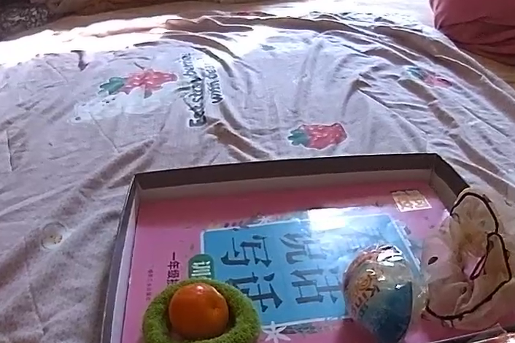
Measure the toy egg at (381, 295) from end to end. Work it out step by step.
Real size ~ 5.0 cm
Edges: (356, 322), (412, 263)
Size in pixels = sqrt((412 - 356)**2 + (322 - 263)**2) = 81 px
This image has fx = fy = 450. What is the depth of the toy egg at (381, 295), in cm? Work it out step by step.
Depth = focal length * real size / size in pixels = 450 * 5.0 / 81 = 27.8 cm
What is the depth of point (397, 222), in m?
0.386
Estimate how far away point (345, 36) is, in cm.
79.0
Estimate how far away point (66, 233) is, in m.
0.373
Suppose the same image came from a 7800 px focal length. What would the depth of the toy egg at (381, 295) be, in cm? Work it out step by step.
Depth = focal length * real size / size in pixels = 7800 * 5.0 / 81 = 481.5 cm
